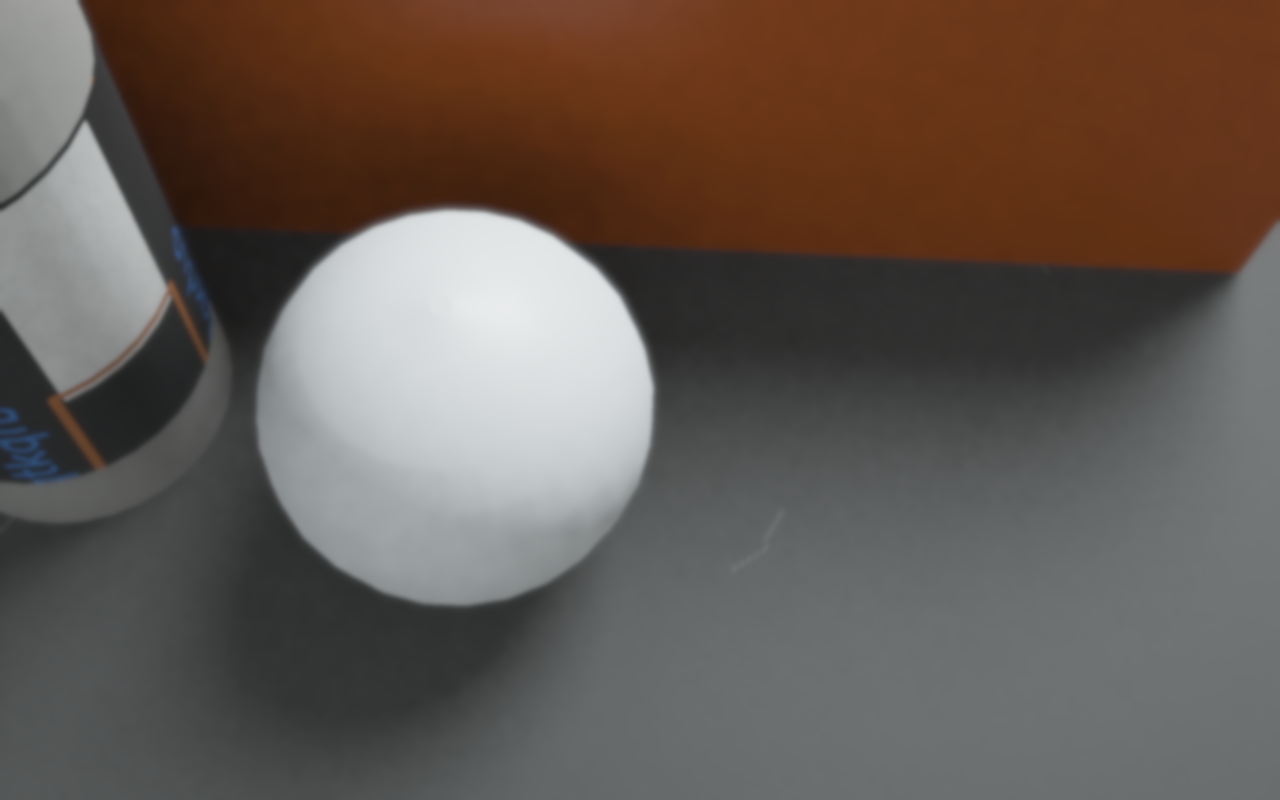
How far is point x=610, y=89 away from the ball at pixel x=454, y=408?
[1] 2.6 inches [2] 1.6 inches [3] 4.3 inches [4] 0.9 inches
[1] 2.6 inches
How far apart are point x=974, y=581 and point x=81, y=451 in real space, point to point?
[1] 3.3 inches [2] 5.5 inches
[2] 5.5 inches
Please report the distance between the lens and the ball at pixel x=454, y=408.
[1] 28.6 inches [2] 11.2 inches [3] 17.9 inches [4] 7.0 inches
[4] 7.0 inches
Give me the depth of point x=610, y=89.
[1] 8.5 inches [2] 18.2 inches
[1] 8.5 inches
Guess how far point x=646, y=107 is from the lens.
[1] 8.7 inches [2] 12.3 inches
[1] 8.7 inches
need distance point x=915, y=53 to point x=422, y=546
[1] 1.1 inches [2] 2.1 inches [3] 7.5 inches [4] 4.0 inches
[4] 4.0 inches
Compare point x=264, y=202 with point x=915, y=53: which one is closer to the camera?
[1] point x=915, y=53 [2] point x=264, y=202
[1] point x=915, y=53
